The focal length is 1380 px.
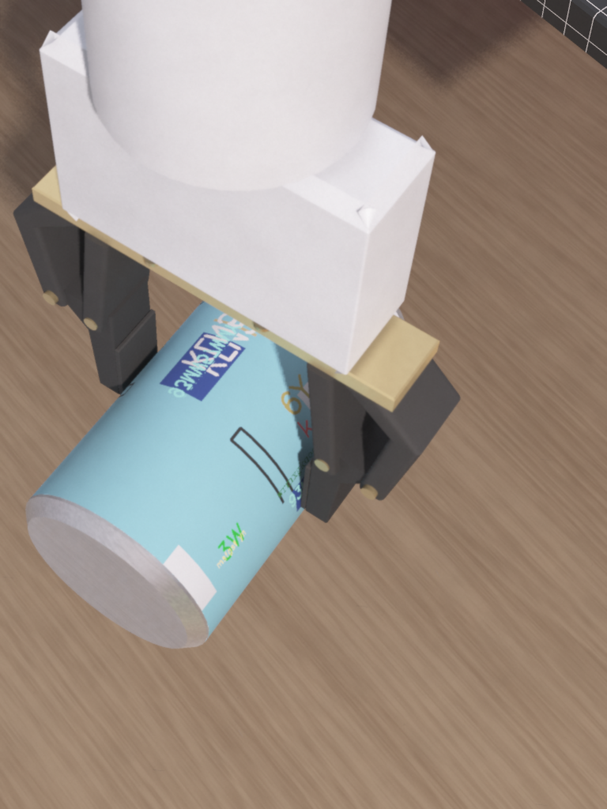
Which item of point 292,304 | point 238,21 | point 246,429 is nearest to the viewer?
point 238,21

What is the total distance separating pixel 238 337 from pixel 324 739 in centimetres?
111.9

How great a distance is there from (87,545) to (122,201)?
104 mm

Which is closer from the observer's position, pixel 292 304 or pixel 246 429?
pixel 292 304

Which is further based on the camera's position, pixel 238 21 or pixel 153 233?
pixel 153 233

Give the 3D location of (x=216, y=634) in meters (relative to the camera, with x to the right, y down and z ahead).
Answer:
(-0.096, 0.254, 1.521)

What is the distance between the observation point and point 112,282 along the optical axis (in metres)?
0.378

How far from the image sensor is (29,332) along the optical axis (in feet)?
5.631

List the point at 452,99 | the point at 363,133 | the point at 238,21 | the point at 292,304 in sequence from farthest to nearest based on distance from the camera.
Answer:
the point at 452,99
the point at 292,304
the point at 363,133
the point at 238,21

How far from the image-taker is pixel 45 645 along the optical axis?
1.518 metres

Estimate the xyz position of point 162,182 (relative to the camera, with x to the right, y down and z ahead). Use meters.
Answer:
(-0.032, -0.051, 0.314)

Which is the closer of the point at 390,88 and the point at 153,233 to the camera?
the point at 153,233

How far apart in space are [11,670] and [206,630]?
1172 millimetres

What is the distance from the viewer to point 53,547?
0.404m

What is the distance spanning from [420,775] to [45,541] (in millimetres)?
1112

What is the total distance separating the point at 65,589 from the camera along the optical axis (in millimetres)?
1549

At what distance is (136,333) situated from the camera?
41.1cm

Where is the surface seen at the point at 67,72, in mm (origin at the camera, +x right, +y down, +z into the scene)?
(-52, -73, 303)

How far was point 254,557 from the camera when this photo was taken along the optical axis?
39.9 centimetres

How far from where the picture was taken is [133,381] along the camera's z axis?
41.7cm

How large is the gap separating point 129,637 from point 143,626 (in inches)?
44.73

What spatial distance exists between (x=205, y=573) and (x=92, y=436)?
54 mm

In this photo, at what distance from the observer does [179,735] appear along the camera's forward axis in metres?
1.467
